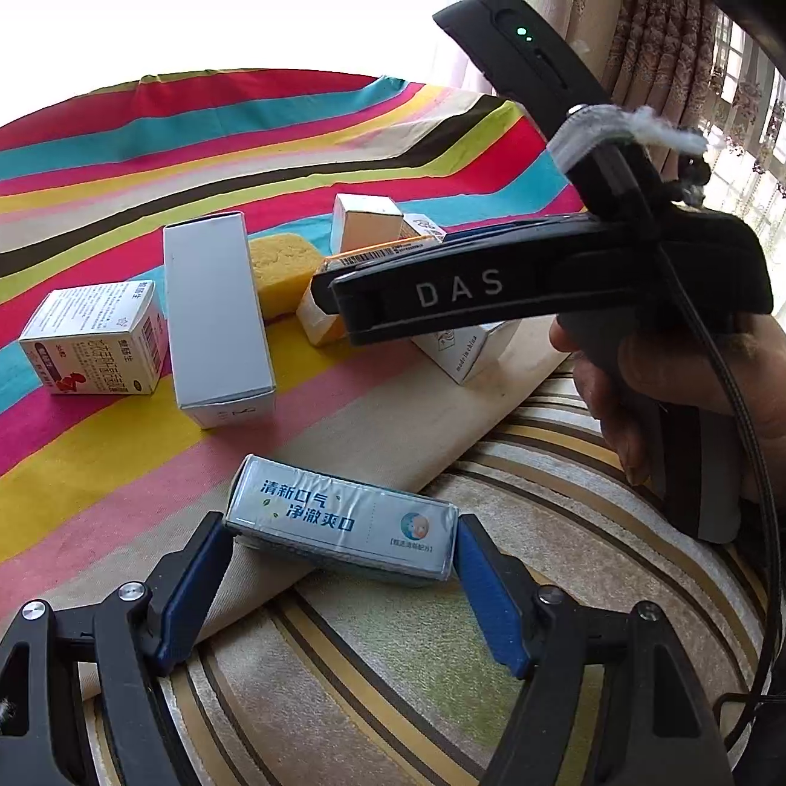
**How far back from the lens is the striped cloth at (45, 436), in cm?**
14 cm.

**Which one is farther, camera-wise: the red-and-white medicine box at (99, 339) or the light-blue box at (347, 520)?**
The red-and-white medicine box.

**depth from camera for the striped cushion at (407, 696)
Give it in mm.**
88 mm.

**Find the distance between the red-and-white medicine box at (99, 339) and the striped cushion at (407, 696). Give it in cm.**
17 cm.

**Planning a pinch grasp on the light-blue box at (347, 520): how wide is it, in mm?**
24 mm.

